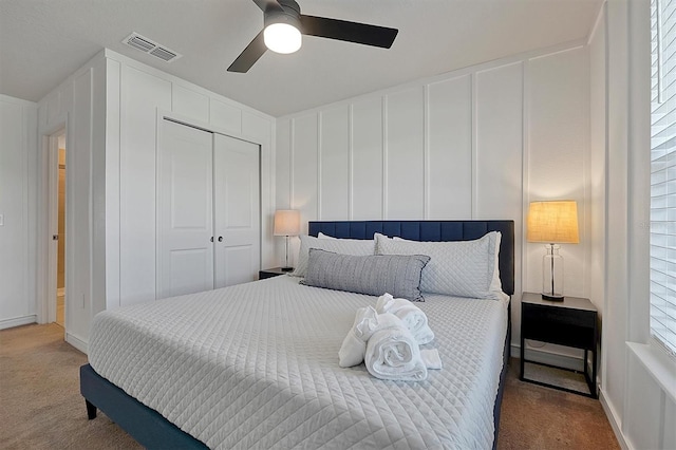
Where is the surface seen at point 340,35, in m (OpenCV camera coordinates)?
(0.01, -1.07, 1.75)

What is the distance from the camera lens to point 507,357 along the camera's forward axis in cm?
231

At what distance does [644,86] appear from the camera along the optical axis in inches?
54.6

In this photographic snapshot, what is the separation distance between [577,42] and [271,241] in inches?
139

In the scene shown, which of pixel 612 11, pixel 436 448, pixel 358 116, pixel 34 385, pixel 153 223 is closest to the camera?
pixel 436 448

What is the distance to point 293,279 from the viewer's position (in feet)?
9.16

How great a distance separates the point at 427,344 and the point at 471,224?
5.38 ft

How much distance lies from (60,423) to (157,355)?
1.03m

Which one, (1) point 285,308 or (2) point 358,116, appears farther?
(2) point 358,116

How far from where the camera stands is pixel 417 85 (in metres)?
2.96

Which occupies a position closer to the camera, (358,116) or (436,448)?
(436,448)

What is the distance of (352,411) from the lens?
0.83m

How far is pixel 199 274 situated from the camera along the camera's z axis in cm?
323

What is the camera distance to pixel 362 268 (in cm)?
226

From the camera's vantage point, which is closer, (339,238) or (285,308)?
(285,308)

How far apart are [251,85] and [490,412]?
3209 millimetres

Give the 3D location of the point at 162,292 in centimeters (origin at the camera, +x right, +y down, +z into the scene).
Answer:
(-164, 62, 290)

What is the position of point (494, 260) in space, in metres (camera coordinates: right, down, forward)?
(1.12, 0.25, 2.23)

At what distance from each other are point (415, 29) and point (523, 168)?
1352 millimetres

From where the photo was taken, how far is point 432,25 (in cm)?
216

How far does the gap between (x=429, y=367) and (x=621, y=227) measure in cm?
135

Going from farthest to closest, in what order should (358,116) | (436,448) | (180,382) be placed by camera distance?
(358,116) → (180,382) → (436,448)

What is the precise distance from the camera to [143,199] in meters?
2.75
